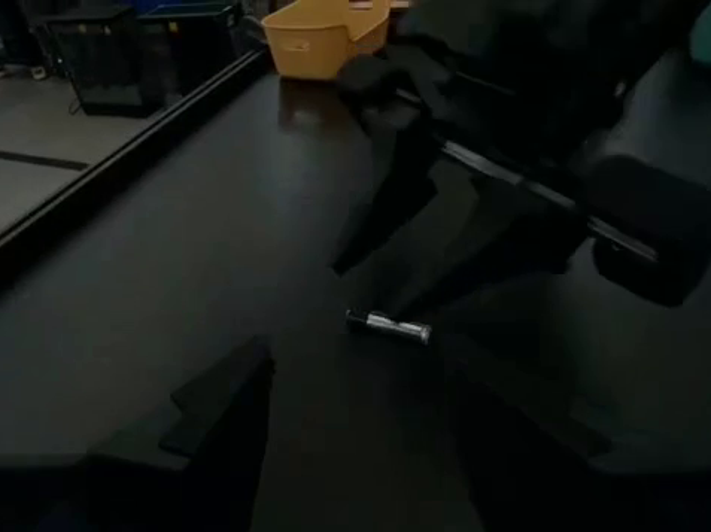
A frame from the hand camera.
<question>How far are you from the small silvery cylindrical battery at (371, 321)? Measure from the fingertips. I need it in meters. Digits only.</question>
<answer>0.150</answer>
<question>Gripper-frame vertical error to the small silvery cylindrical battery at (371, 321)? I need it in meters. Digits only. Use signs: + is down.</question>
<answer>0.057</answer>
